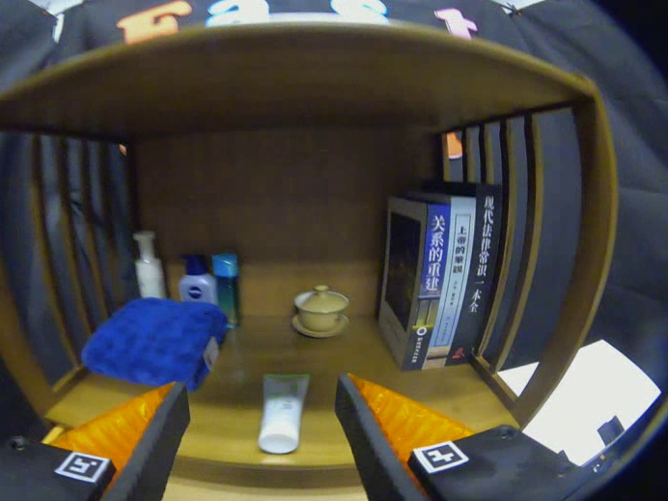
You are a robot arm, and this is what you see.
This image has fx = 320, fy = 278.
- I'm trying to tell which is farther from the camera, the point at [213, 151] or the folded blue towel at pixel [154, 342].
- Farther: the point at [213, 151]
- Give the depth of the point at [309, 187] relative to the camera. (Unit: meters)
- Somewhere near 0.546 m.
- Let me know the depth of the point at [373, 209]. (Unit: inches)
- The point at [373, 209] sits about 22.3 in away.
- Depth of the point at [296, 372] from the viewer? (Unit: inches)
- I'd estimate 16.8 in.
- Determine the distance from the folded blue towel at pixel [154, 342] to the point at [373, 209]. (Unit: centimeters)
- It's about 43.5 cm.
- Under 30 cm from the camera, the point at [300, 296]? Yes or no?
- no
